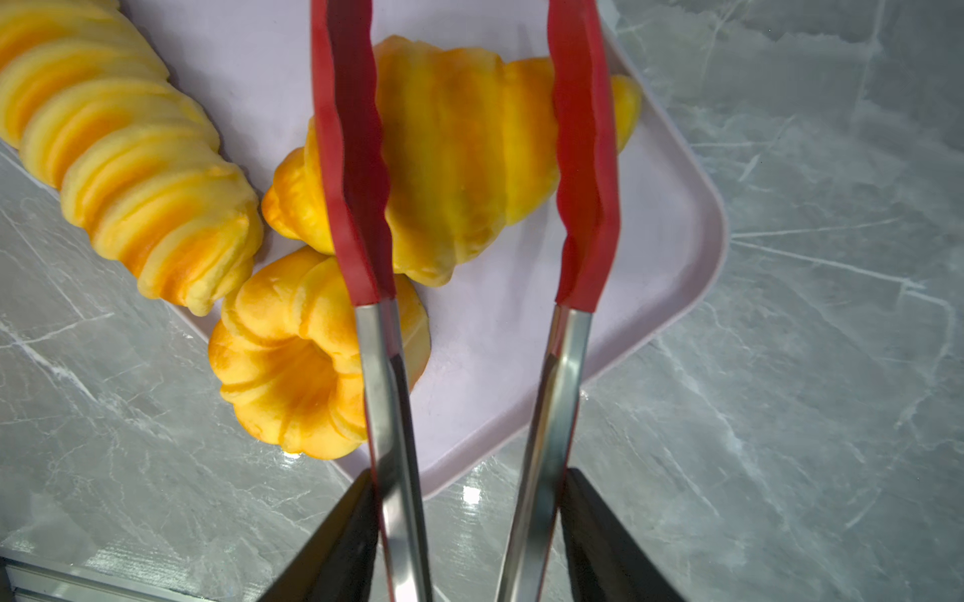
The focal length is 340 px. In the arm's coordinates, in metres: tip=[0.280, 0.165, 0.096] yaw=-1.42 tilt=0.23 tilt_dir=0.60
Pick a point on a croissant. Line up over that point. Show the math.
Croissant: at (108, 134)
Where the gripper would land: (490, 356)
Gap right in the image ~ -0.137 m
Gap up in the image ~ 0.094 m
Image right, in the arm's axes = (cos(yaw), sin(yaw)) = (cos(-1.42), sin(-1.42)) = (0.150, -0.989)
Image up, in the arm's axes = (-sin(yaw), cos(yaw)) = (0.989, 0.150)
Move = gap right * image right + gap up * image up = -0.137 * (0.150, -0.989) + 0.094 * (0.989, 0.150) = (0.072, 0.150) m
New position = tip + move = (0.280, 0.165) + (0.072, 0.150) = (0.352, 0.315) m
Distance to move = sqrt(0.072**2 + 0.150**2) = 0.166 m
Lined up to begin with (within 0.02 m)? 0.166 >= 0.02, so no
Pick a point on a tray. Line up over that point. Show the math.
Tray: at (232, 46)
Where the gripper would land: (490, 356)
Gap right in the image ~ -0.114 m
Gap up in the image ~ 0.133 m
Image right, in the arm's axes = (cos(yaw), sin(yaw)) = (cos(-1.42), sin(-1.42)) = (0.150, -0.989)
Image up, in the arm's axes = (-sin(yaw), cos(yaw)) = (0.989, 0.150)
Move = gap right * image right + gap up * image up = -0.114 * (0.150, -0.989) + 0.133 * (0.989, 0.150) = (0.114, 0.133) m
New position = tip + move = (0.280, 0.165) + (0.114, 0.133) = (0.394, 0.298) m
Distance to move = sqrt(0.114**2 + 0.133**2) = 0.175 m
Lined up to begin with (within 0.02 m)? 0.175 >= 0.02, so no
